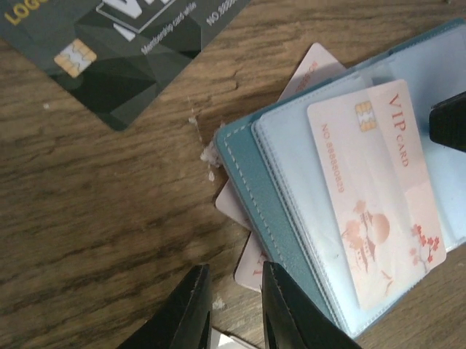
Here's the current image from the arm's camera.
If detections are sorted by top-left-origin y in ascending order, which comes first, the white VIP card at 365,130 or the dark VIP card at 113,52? The dark VIP card
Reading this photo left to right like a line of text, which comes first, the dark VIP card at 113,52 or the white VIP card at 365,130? The dark VIP card
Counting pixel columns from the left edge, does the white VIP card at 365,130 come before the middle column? No
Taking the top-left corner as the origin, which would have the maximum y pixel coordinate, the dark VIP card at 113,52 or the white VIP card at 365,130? The white VIP card
